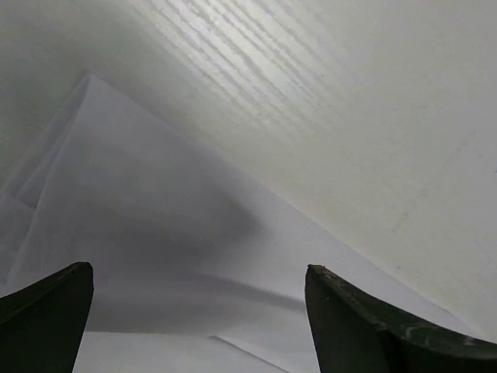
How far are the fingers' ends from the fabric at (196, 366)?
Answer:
104 mm
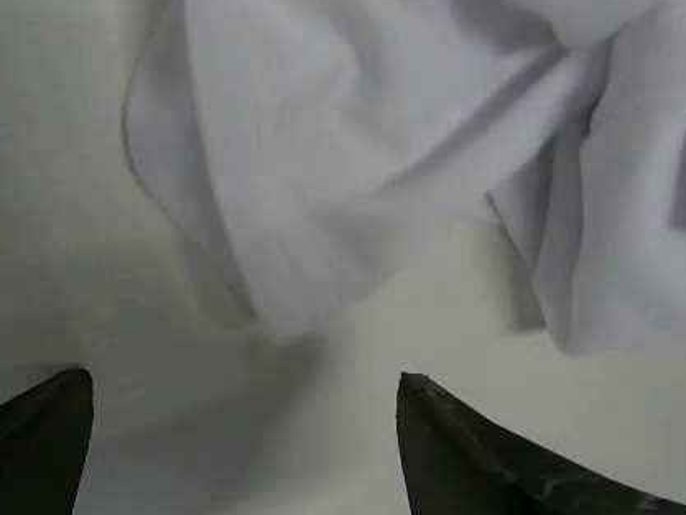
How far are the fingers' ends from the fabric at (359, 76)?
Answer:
74 mm
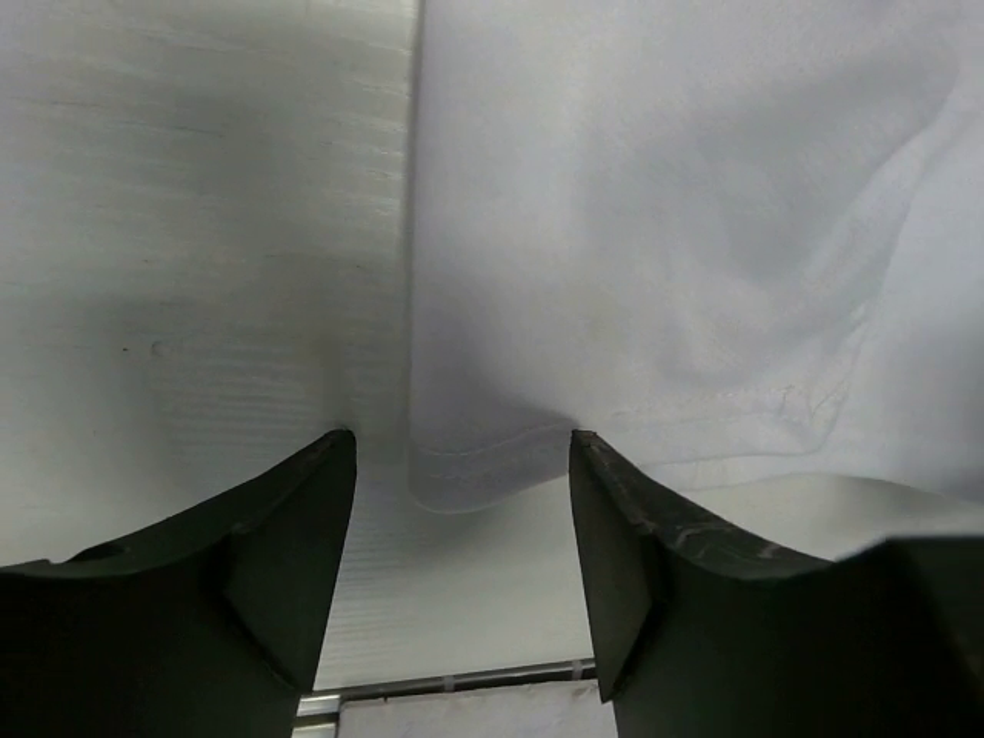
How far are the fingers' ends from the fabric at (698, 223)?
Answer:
77 mm
